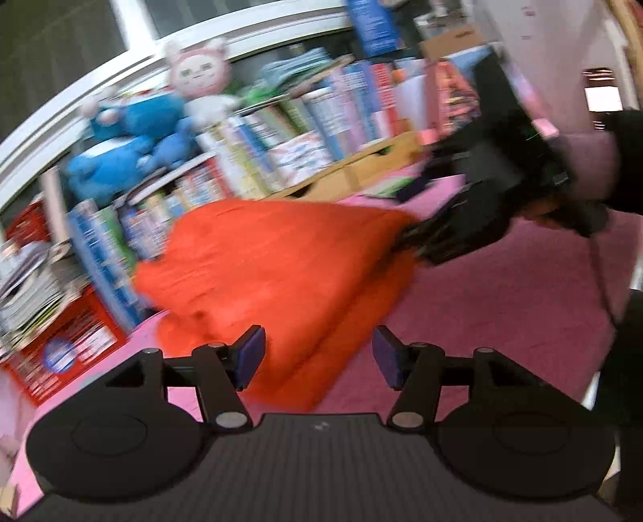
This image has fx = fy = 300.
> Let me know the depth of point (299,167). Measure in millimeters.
Around 619 mm.
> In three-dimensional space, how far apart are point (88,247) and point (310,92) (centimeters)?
Around 60 cm.
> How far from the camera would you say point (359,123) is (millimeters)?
About 687 mm from the camera.
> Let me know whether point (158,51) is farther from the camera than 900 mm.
Nope.
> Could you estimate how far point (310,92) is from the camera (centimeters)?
Approximately 65 cm.
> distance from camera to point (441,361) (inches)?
About 3 in from the camera.
